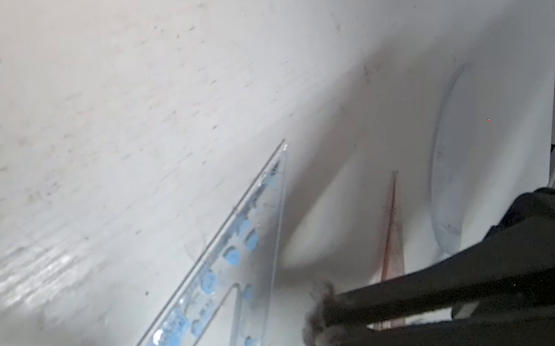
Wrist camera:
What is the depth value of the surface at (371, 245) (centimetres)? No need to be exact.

23 cm

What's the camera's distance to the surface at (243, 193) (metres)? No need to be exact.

0.14 m

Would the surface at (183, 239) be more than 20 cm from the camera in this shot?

no

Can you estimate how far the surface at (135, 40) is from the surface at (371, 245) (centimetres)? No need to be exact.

16 cm

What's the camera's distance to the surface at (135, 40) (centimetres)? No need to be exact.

10 cm

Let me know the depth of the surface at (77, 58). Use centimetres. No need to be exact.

9 cm

